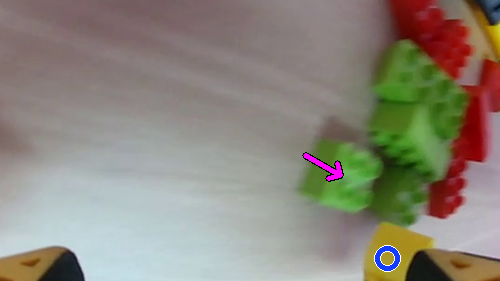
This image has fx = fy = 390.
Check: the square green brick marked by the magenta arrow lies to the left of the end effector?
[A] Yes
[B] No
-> B
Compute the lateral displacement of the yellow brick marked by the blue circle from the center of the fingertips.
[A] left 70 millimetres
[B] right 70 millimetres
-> B
